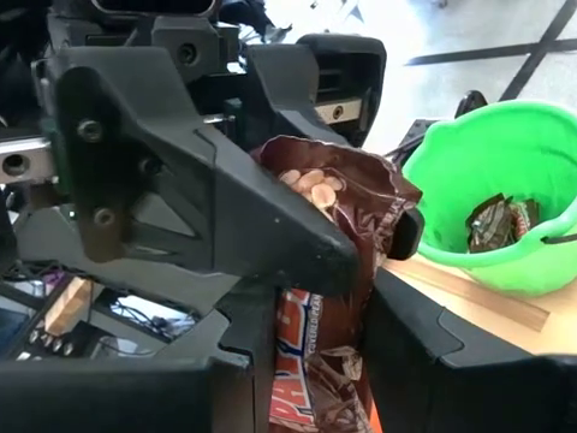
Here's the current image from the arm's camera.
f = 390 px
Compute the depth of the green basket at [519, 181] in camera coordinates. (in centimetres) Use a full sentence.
The depth of the green basket at [519, 181] is 40.0 centimetres.
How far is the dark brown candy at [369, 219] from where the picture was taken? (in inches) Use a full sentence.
Measured from the camera, the dark brown candy at [369, 219] is 3.1 inches away.
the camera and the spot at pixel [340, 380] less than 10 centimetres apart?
yes
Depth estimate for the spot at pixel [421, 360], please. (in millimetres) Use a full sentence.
The spot at pixel [421, 360] has a depth from the camera of 63 millimetres.
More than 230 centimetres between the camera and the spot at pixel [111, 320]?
no
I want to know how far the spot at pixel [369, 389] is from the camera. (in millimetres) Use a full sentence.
The range from the camera to the spot at pixel [369, 389] is 92 millimetres.
